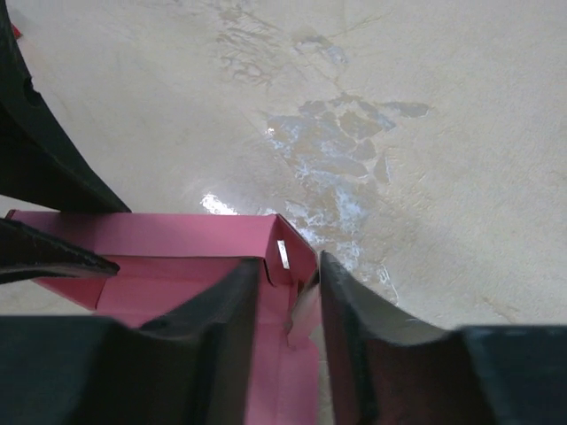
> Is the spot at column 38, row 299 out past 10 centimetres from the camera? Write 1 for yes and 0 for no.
1
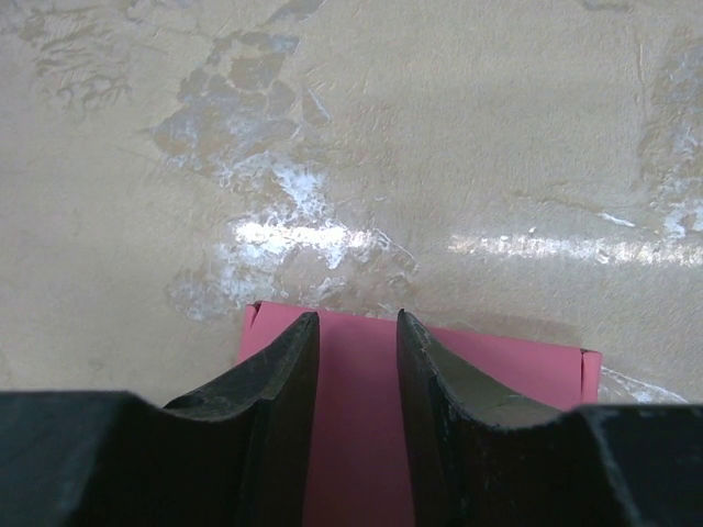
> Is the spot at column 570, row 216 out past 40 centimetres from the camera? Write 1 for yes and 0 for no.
0
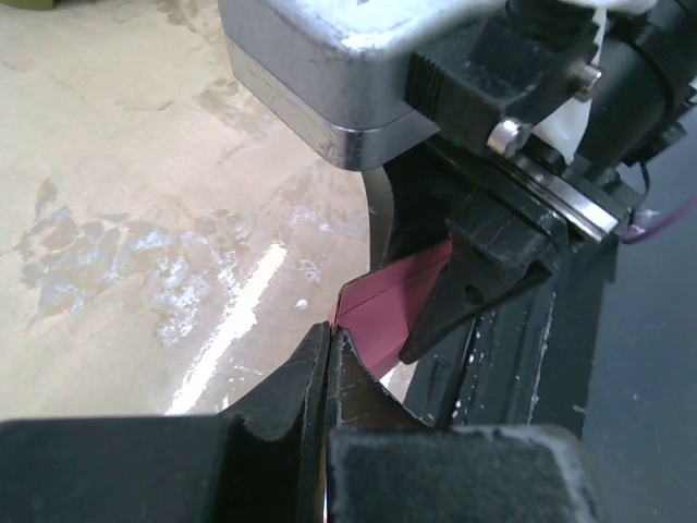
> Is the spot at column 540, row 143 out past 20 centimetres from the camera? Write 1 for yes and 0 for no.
0
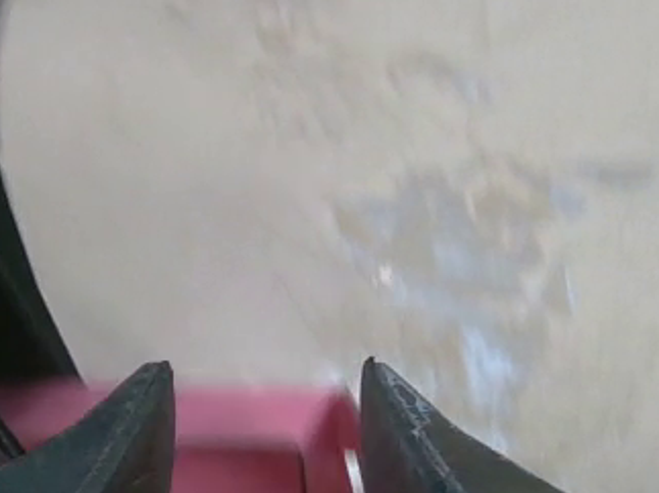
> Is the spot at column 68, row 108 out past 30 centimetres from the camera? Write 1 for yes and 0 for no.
1
